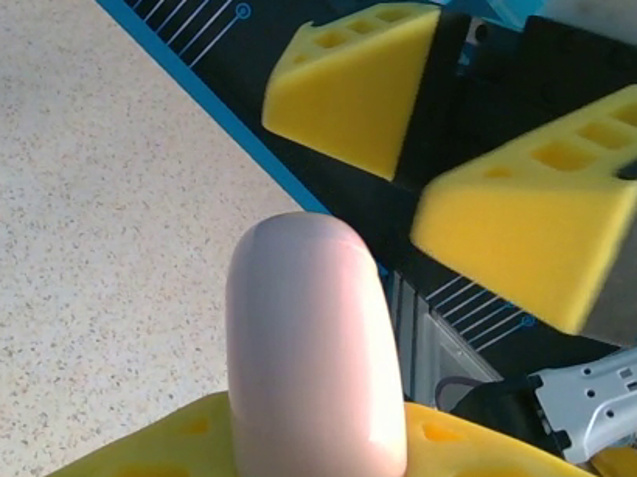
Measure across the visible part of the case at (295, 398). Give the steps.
Real size ≈ 1.9 cm
Endpoints: (230, 405), (400, 388)
Apparent size = √((400 − 230)² + (405 − 388)²) = 171 px
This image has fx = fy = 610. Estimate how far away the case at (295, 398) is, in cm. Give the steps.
Distance = focal length × real size / apparent size = 610 × 1.9 / 171 = 6.8 cm
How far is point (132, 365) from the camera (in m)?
0.395
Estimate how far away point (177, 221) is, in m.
0.521
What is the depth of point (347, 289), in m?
0.069
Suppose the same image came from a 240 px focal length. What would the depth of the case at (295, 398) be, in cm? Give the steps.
Distance = focal length × real size / apparent size = 240 × 1.9 / 171 = 2.7 cm
